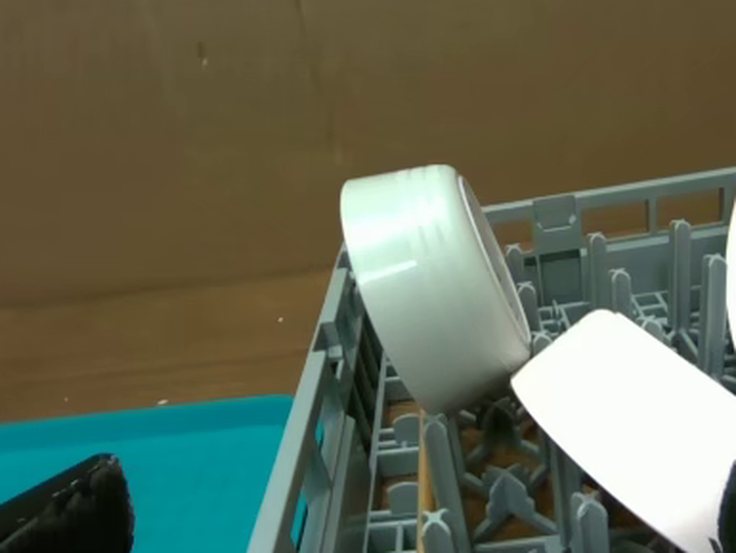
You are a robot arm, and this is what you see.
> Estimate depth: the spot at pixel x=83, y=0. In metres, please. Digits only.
0.572
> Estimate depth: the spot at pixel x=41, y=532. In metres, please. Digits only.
0.078
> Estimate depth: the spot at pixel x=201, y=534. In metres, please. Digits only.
0.355
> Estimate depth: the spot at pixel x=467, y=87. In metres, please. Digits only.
0.554
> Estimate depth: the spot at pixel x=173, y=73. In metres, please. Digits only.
0.591
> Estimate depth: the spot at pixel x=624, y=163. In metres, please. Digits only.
0.563
